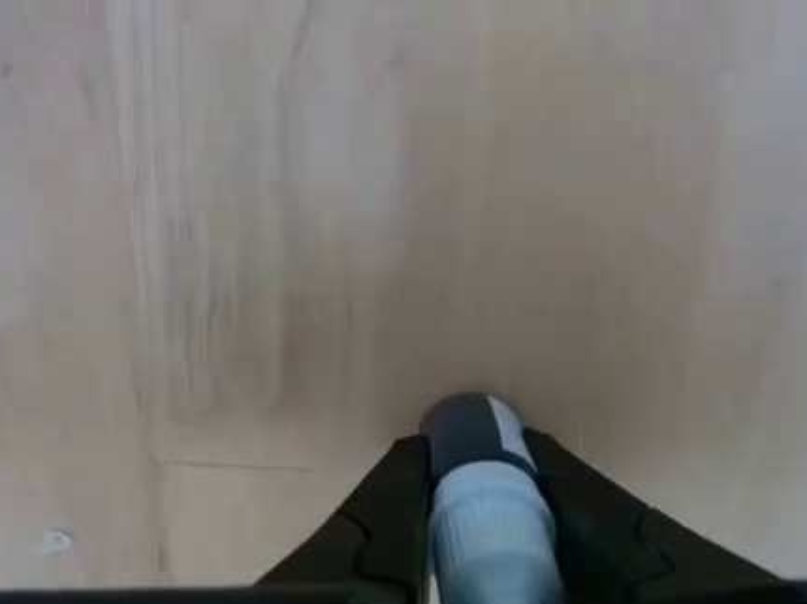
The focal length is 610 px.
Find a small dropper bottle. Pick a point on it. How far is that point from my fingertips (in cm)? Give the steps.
Where the fingertips would meet: at (466, 451), depth ≈ 11.0 cm
Small dropper bottle: at (484, 518), depth ≈ 7.0 cm
Ahead = object depth - fingertip depth = 7.0 - 11.0 = -4.0 cm
Right of the fingertips ≈ -0.2 cm
Down from the fingertips ≈ 0.1 cm
Total distance = √(ahead² + right² + down²) = √((-4.0)² + (-0.2)² + 0.1²) = 4.0 cm
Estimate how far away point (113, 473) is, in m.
0.110
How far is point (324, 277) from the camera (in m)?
0.097
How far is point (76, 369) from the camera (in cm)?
10.5
